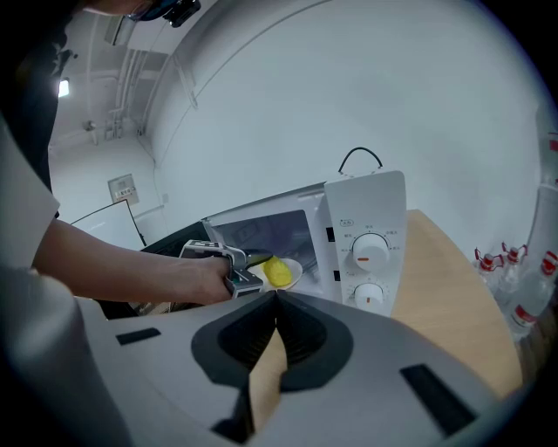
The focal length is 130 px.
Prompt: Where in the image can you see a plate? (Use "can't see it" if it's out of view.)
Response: 295,272

